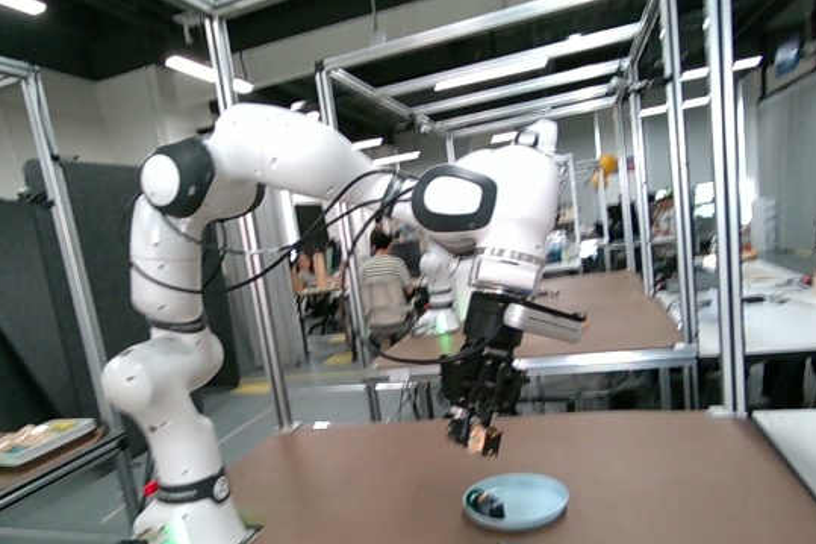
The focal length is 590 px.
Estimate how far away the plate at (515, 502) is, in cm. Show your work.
Actual span ≈ 18.3 cm
Edge pixels: (462, 503), (566, 503)
Span in pixels = 566 − 462 = 104 px
Distance from the camera = focal length × actual span ÷ span in pixels = 590 × 18.3 ÷ 104 = 103.8 cm
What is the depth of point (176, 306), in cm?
90.3
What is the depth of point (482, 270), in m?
0.728
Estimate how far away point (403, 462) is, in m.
1.358
